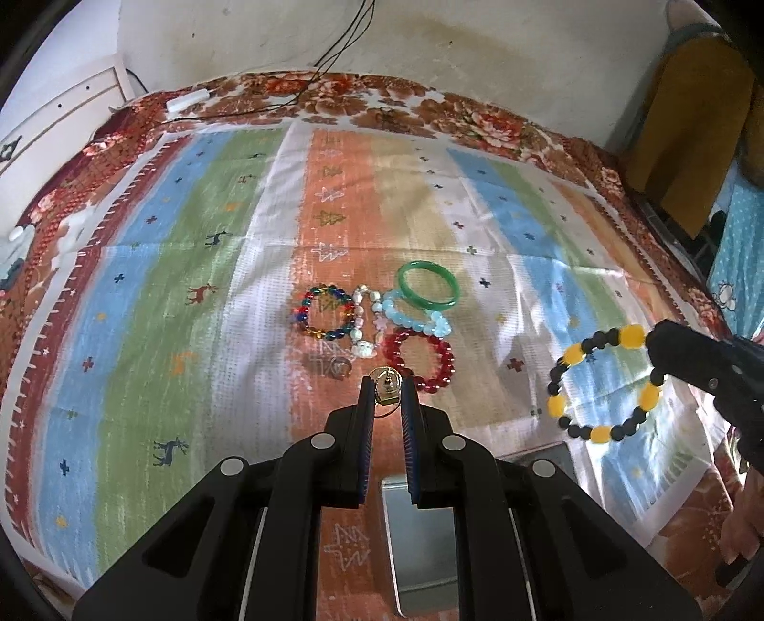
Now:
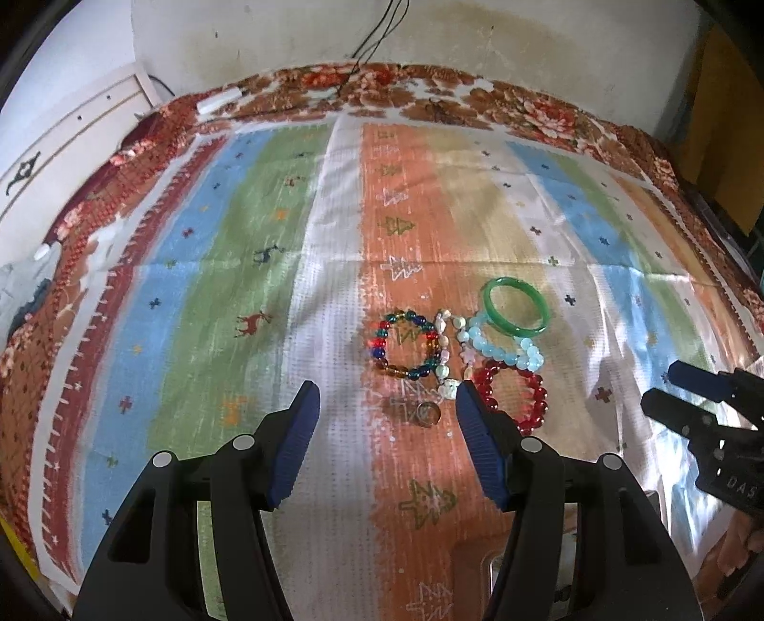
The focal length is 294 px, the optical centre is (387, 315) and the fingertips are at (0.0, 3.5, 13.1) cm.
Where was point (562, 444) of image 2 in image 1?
[472, 407]
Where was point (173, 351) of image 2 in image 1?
[132, 318]
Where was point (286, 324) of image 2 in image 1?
[227, 294]
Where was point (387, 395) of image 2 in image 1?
[306, 352]
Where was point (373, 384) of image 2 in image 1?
[295, 342]
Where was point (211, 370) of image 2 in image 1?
[163, 332]
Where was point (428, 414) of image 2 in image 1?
[341, 369]
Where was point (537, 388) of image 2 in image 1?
[444, 353]
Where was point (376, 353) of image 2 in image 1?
[300, 318]
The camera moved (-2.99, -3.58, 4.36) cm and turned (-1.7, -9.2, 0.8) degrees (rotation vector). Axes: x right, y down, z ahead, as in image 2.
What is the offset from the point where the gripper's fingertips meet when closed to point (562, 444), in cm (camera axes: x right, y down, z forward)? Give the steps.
Match in image 1: (472, 407)
Lens distortion: too large to triangulate
Depth by eye ≈ 20.0 cm
Right of the camera ≈ 14.9 cm
Down from the camera ≈ 10.9 cm
Offset = (right, down, depth) - fingertips = (14.9, 10.9, 20.0) - (0.0, 3.5, 13.1) = (14.9, 7.4, 6.9) cm
Between the fingers? no
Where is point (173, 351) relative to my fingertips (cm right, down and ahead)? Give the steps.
Match in image 1: (132, 318)
Lens distortion: too large to triangulate
Depth by eye ≈ 22.1 cm
Right of the camera ≈ -20.1 cm
Down from the camera ≈ 3.3 cm
Offset = (right, down, depth) - fingertips = (-20.1, 3.3, 22.1) - (0.0, 3.5, 13.1) = (-20.1, -0.2, 9.0) cm
Between the fingers? no
